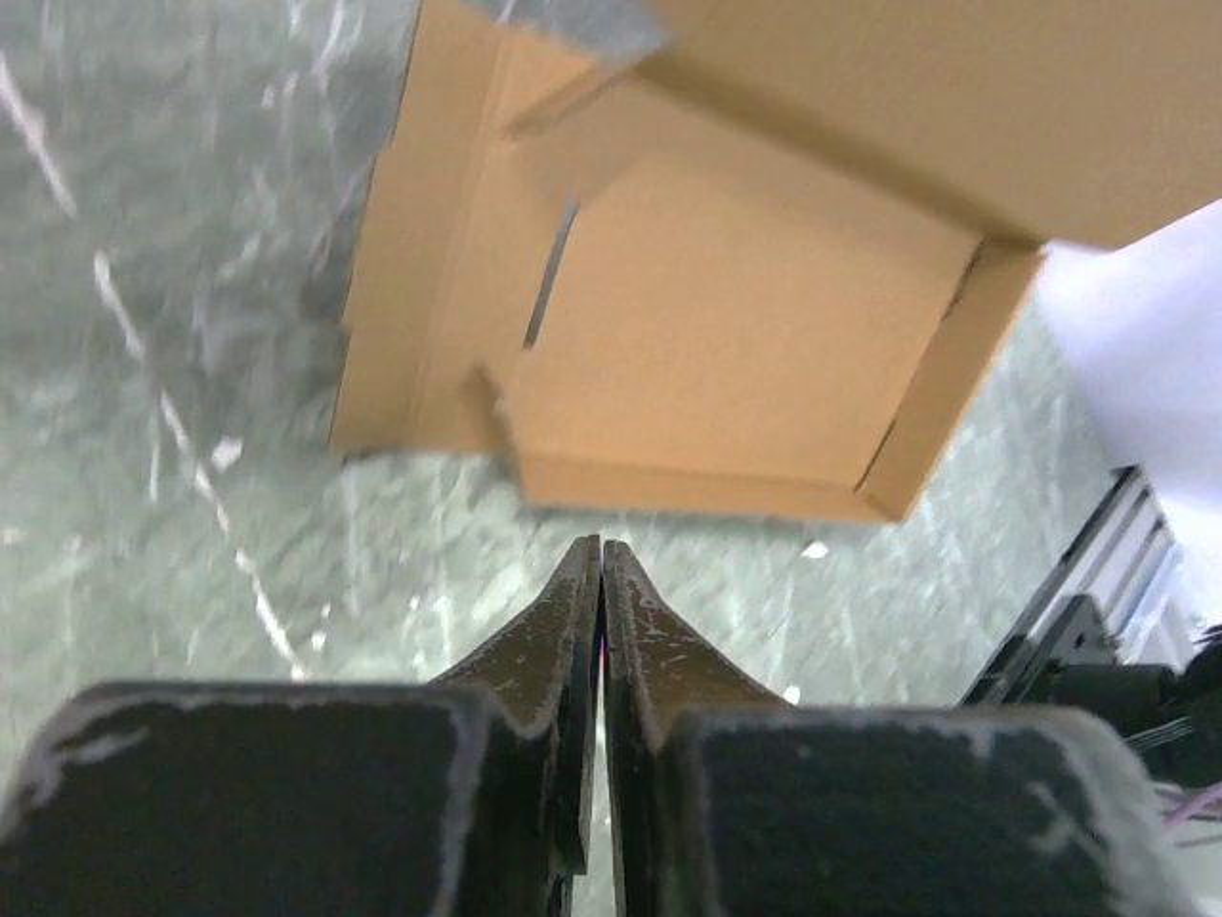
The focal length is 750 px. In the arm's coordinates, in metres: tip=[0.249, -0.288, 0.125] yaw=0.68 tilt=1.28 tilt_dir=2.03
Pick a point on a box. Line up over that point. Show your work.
Box: pixel (715, 276)
Where the gripper would land: (408, 618)
Error right in the image: about 0.078 m
Error up in the image: about 0.122 m
Image right, in the arm's axes = (cos(yaw), sin(yaw)) = (cos(0.68), sin(0.68)) = (0.778, 0.629)
Image up, in the arm's axes = (-sin(yaw), cos(yaw)) = (-0.629, 0.778)
Move = error right * image right + error up * image up = 0.078 * (0.778, 0.629) + 0.122 * (-0.629, 0.778) = (-0.016, 0.144) m
Target = tip + move = (0.249, -0.288) + (-0.016, 0.144) = (0.233, -0.144) m
Distance to move = sqrt((-0.016)^2 + 0.144^2) = 0.145 m
Lined up already (within 0.02 m)? 0.145 >= 0.02, so no
